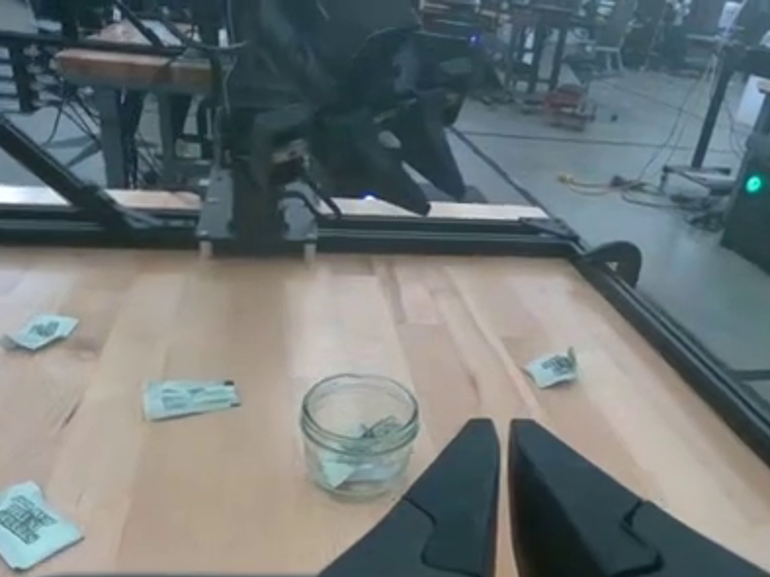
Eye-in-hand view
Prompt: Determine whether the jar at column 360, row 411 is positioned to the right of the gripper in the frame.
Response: No.

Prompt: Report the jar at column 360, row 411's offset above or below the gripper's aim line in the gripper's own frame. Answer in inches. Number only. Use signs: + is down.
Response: 4.8

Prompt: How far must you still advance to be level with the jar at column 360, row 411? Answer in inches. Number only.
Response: 10.4

